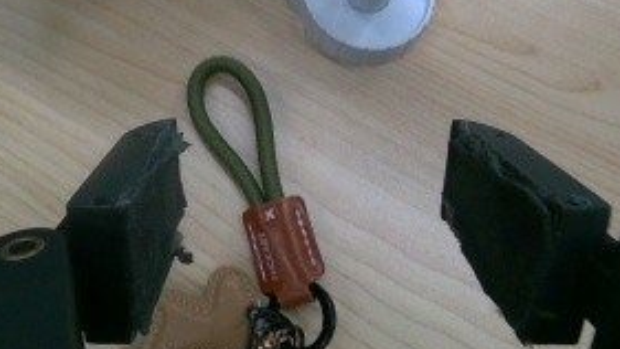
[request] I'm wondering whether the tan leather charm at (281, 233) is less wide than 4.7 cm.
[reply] Yes
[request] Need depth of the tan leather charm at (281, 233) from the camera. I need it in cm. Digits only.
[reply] 17.9
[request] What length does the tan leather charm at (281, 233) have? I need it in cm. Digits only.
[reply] 3.8
